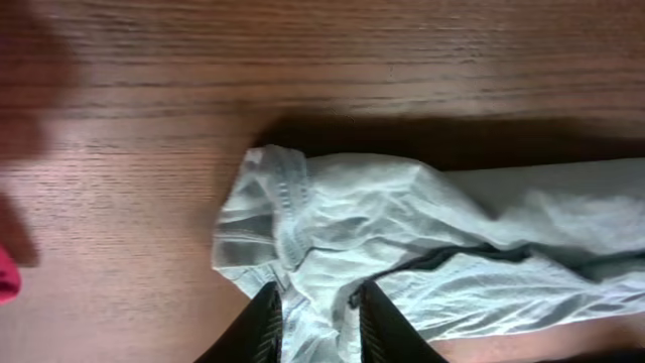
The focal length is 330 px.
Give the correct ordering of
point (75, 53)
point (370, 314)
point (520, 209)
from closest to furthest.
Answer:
point (370, 314) < point (75, 53) < point (520, 209)

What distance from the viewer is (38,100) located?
108 mm

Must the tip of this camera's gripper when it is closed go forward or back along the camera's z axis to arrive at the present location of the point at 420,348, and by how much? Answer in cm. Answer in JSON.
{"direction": "back", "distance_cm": 3.6}

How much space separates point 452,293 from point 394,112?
0.386ft

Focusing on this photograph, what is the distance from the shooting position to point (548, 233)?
0.144 metres

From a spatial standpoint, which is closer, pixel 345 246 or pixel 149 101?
pixel 149 101

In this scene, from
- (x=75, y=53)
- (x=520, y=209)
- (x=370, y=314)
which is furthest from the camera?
(x=520, y=209)

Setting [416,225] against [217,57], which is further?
[416,225]

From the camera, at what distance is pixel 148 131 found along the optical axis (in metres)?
0.121

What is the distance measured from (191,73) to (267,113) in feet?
0.095

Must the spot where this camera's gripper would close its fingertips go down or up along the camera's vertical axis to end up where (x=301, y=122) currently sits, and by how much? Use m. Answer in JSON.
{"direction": "up", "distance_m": 0.057}

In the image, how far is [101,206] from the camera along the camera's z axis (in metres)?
0.141

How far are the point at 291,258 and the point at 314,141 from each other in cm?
5.2

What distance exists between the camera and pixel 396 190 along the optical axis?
0.134 meters

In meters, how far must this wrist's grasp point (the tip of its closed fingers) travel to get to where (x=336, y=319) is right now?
0.119

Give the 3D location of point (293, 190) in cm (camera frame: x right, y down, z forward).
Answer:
(-1.1, 0.3, 11.7)

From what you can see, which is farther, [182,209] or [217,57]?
[182,209]

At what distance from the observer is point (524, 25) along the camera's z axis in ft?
0.373

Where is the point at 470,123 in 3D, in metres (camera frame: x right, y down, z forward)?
(0.062, -0.025, 0.138)

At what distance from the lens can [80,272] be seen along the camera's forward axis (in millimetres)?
168

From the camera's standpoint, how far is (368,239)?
15.2cm

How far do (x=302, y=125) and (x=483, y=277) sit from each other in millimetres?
134

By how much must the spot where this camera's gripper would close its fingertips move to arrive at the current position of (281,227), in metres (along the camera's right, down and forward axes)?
(-0.015, -0.017, 0.030)

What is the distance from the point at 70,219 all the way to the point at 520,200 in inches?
7.64

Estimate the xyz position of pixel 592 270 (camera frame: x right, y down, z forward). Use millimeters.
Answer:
(138, 45, 167)

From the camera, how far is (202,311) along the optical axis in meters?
0.208

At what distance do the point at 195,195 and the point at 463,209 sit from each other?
0.377 ft
